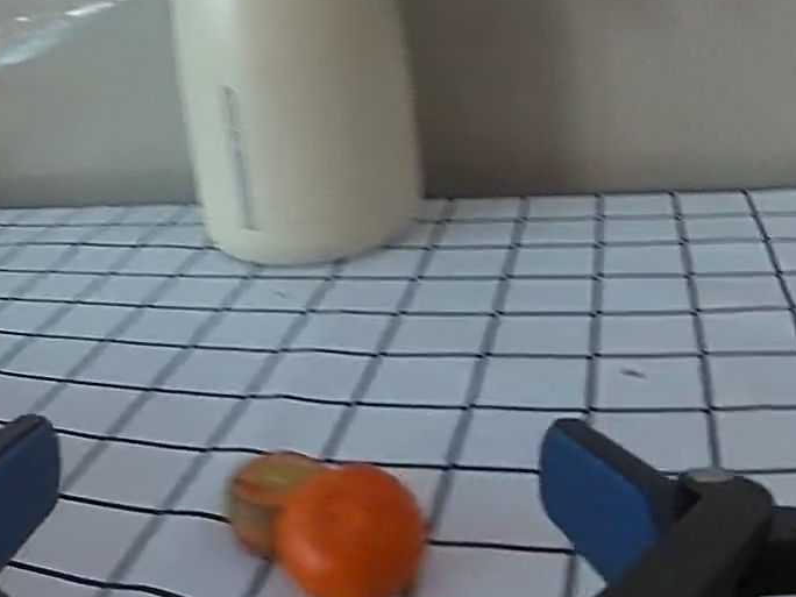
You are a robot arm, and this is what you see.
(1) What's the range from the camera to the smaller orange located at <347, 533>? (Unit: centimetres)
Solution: Approximately 22.7 cm
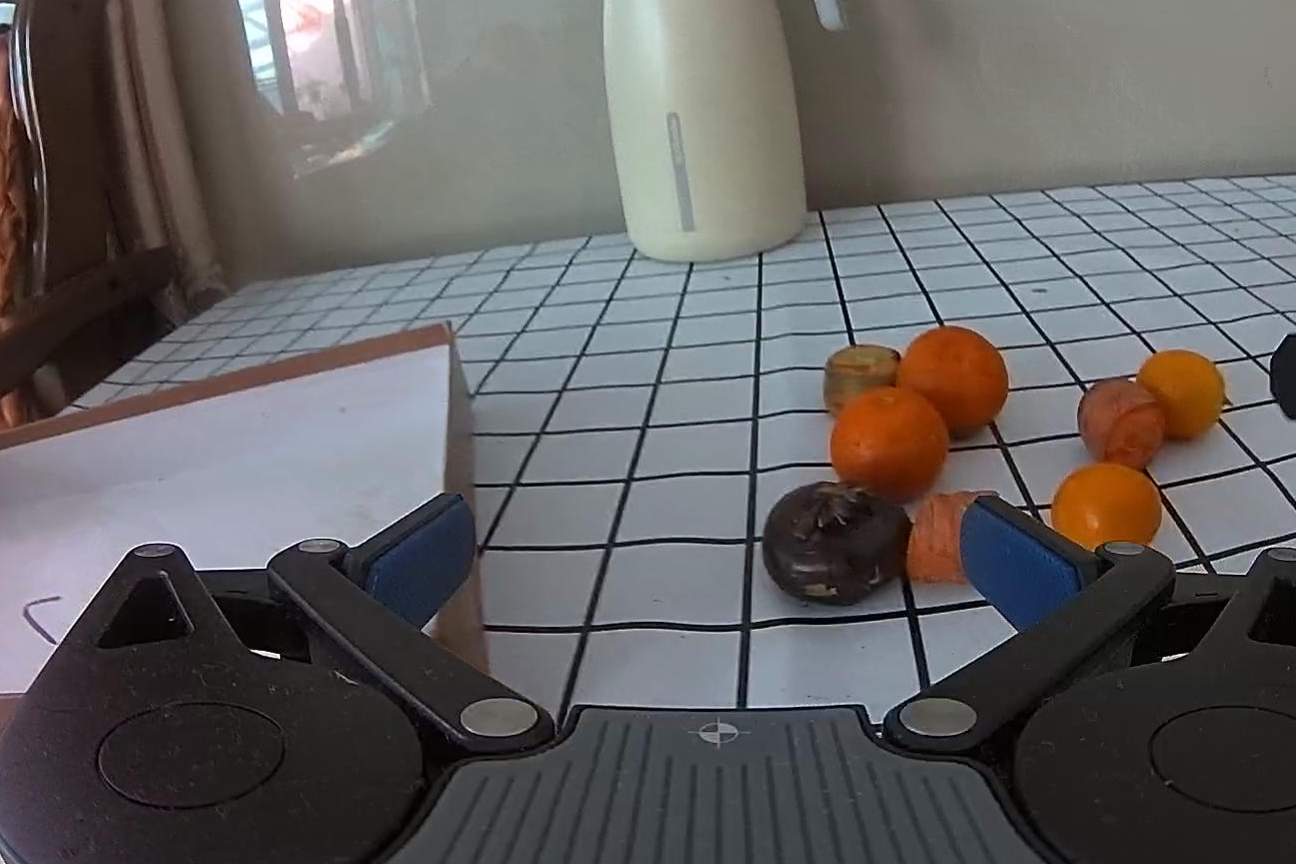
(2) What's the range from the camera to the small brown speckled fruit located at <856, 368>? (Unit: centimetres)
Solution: Approximately 28.9 cm
